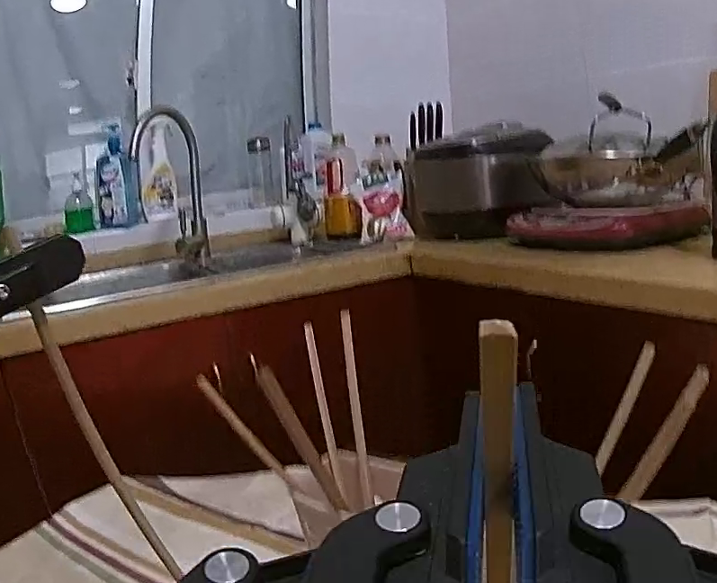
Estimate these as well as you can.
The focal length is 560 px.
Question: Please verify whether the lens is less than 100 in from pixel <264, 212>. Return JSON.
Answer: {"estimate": true}

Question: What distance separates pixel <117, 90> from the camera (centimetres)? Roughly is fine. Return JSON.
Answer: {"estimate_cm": 143}

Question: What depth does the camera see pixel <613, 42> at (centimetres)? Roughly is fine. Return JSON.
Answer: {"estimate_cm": 116}

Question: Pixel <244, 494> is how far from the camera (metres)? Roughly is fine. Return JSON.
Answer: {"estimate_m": 0.63}

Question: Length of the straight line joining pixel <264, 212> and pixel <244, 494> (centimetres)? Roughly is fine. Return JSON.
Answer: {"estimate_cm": 99}

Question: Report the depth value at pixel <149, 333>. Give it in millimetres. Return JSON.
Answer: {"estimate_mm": 852}

